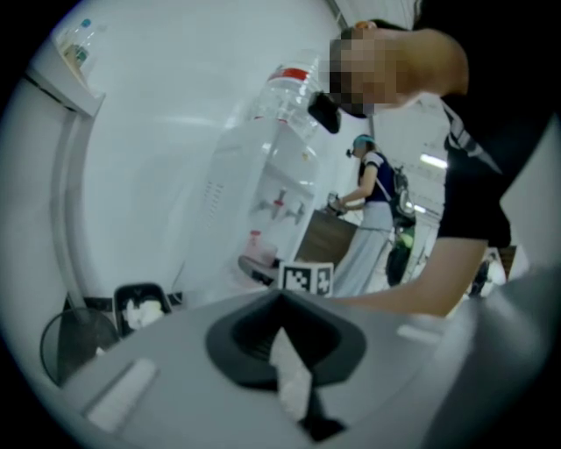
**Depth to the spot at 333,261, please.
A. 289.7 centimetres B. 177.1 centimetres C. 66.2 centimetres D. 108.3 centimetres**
D

